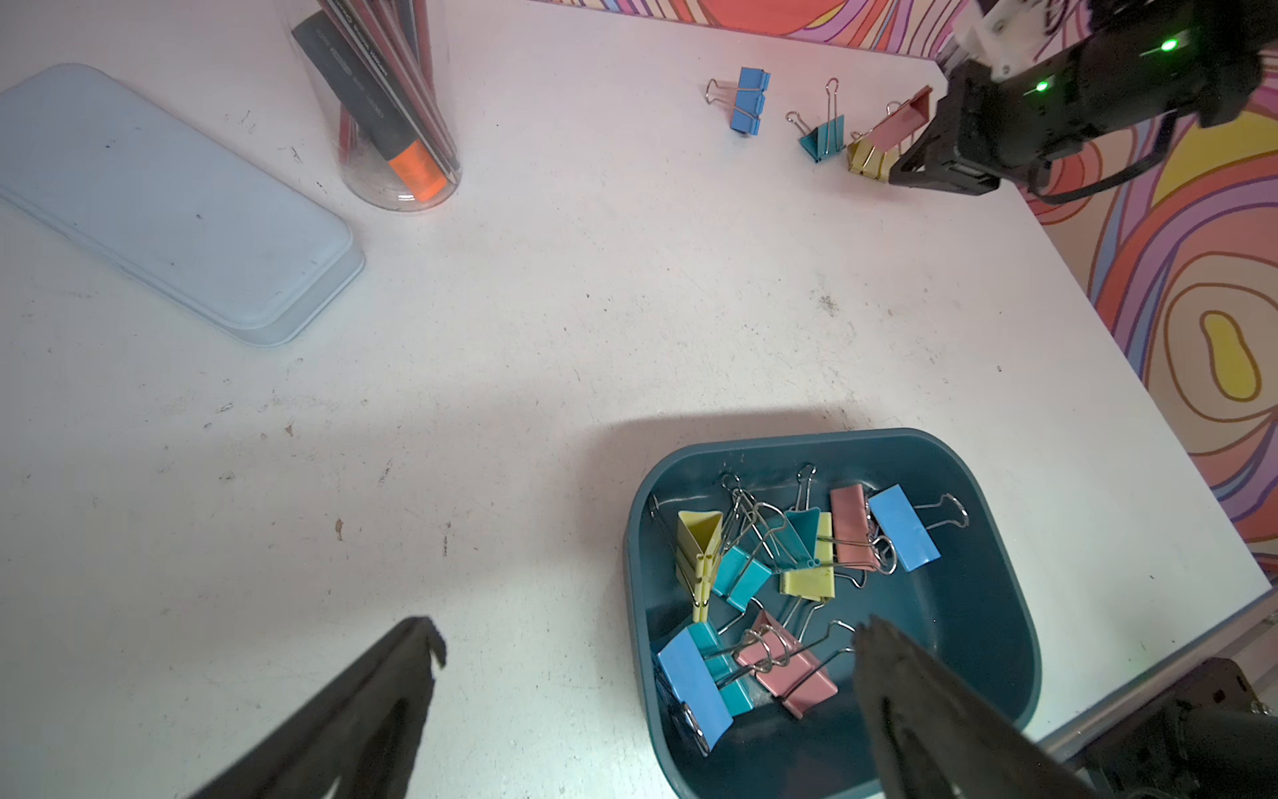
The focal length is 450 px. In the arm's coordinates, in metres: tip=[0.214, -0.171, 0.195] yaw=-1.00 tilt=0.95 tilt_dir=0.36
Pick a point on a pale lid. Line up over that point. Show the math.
Pale lid: pixel (172, 200)
Going straight down, the gripper lands at: (552, 633)
Gap right in the picture ≈ -0.241 m
Gap up in the picture ≈ 0.212 m
Picture right, in the arm's axes = (cos(yaw), sin(yaw)) = (cos(-1.00), sin(-1.00)) = (0.540, -0.841)
Picture up, in the arm's axes = (-sin(yaw), cos(yaw)) = (0.841, 0.540)
Move = gap right · picture right + gap up · picture up = -0.241 · (0.540, -0.841) + 0.212 · (0.841, 0.540) = (0.048, 0.317) m
Goal = tip + move = (0.214, -0.171) + (0.048, 0.317) = (0.262, 0.146) m
Length of the move = √(0.048² + 0.317²) = 0.321 m
Already lined up (within 0.02 m)? 0.321 ≥ 0.02, so no
